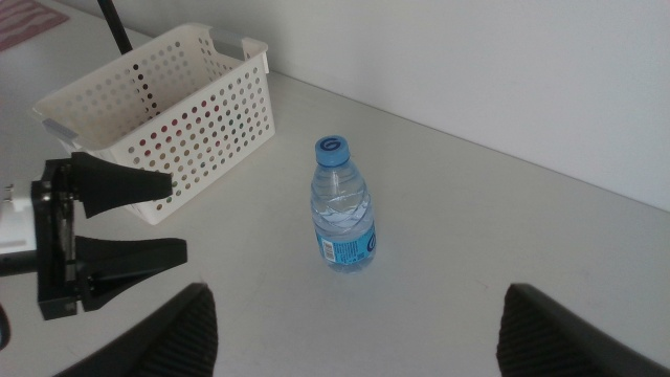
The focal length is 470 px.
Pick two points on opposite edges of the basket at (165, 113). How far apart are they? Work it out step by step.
Actual size ≈ 22.1 cm
Opposite edges: (130, 51), (220, 175)
Size in pixels = sqrt((220 - 130)^2 + (175 - 51)^2) = 153 px
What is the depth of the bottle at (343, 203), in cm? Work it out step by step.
Actual size ≈ 5.8 cm
Opposite edges: (312, 210), (370, 197)
Size in pixels = sqrt((370 - 312)^2 + (210 - 197)^2) = 59 px
Distance from the camera = focal length * actual size / size in pixels = 470 * 5.8 / 59 = 46.2 cm
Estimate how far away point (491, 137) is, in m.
0.648
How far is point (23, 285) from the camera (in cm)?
56.6
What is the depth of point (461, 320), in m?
0.465
